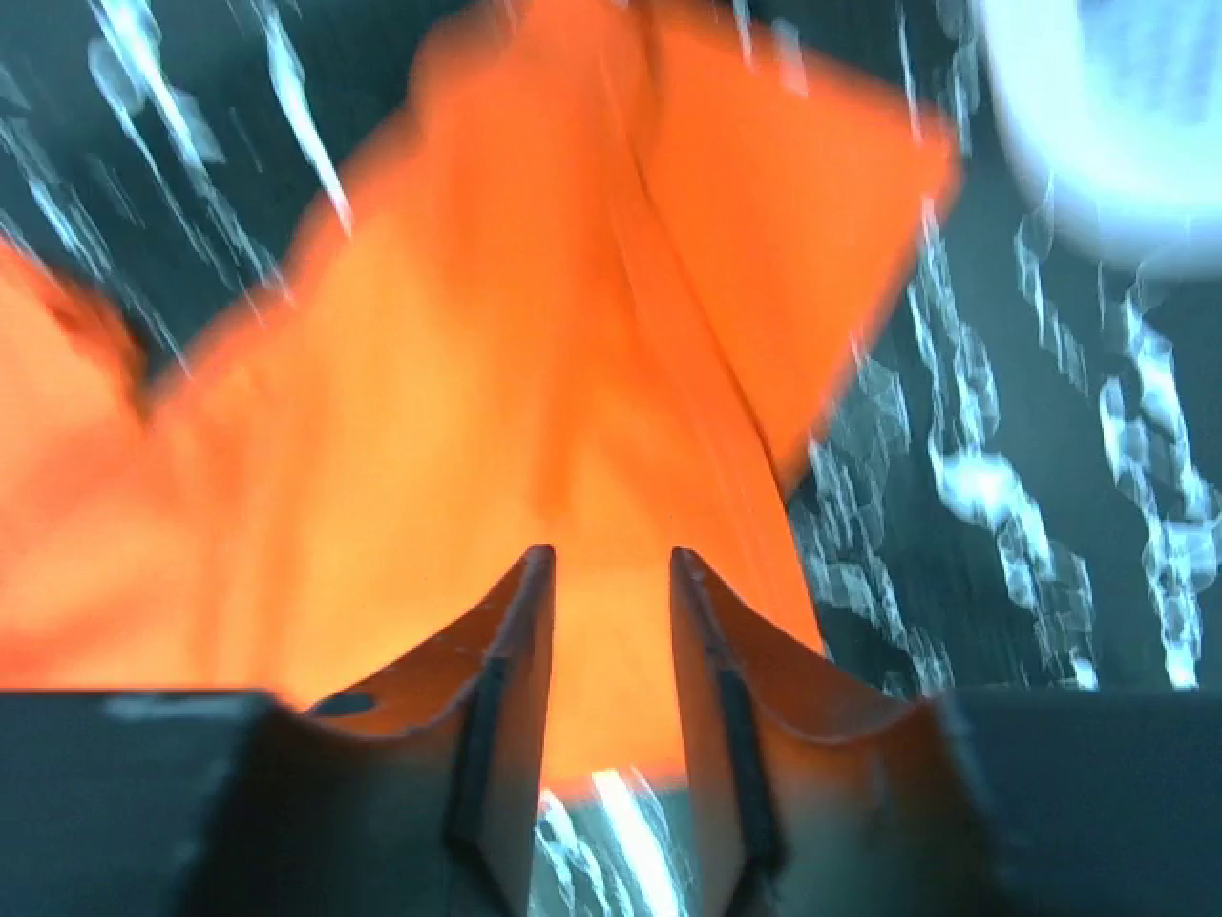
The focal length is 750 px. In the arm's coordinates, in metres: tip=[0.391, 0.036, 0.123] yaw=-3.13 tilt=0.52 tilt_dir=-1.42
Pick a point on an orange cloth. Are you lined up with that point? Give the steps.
Orange cloth: pixel (575, 335)
Where the gripper would land: (640, 409)
Gap right in the picture ≈ -0.021 m
Gap up in the picture ≈ 0.025 m
Picture right, in the arm's axes = (cos(yaw), sin(yaw)) = (cos(-3.13), sin(-3.13)) = (-1.000, -0.012)
Picture up, in the arm's axes = (-sin(yaw), cos(yaw)) = (0.012, -1.000)
Move = gap right · picture right + gap up · picture up = -0.021 · (-1.000, -0.012) + 0.025 · (0.012, -1.000) = (0.021, -0.025) m
New position = tip + move = (0.391, 0.036) + (0.021, -0.025) = (0.412, 0.011) m
Distance to move = √(0.021² + (-0.025)²) = 0.033 m
Lined up (within 0.02 m)? 0.033 ≥ 0.02, so no
